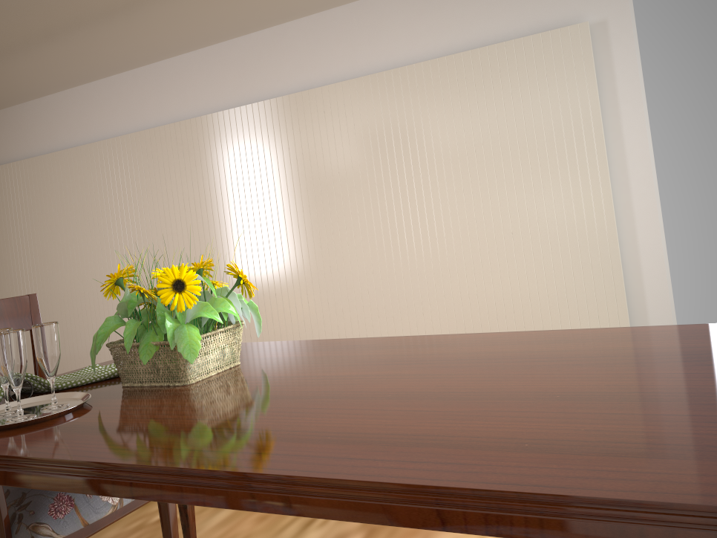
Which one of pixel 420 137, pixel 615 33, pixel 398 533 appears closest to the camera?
pixel 398 533

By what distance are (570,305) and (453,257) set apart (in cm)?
71

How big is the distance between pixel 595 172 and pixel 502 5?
1108 mm

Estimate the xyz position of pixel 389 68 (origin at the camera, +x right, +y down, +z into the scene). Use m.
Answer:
(0.19, -1.26, 4.04)

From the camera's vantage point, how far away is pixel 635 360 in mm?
974

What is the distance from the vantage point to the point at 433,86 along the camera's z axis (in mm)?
3847

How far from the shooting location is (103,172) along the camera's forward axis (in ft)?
17.0

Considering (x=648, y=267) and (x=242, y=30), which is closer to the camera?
(x=648, y=267)

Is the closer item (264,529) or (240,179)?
(264,529)

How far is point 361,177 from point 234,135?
3.44 feet

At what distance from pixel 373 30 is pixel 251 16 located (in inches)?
31.8

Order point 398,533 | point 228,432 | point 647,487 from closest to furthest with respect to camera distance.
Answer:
point 647,487 < point 228,432 < point 398,533

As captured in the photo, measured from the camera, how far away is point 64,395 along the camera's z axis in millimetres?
1238

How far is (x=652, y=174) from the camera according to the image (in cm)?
343

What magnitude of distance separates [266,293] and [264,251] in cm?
29

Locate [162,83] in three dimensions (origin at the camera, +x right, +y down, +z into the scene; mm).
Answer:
(-1486, -1405, 4891)

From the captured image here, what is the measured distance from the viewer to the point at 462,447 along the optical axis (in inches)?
28.1

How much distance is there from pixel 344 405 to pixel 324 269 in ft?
11.2

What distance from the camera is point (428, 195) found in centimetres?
395

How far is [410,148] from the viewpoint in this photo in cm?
396

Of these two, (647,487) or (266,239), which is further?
(266,239)

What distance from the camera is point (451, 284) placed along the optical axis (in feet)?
12.9

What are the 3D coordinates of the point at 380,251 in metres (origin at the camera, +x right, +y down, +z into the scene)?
(0.14, -0.11, 4.14)
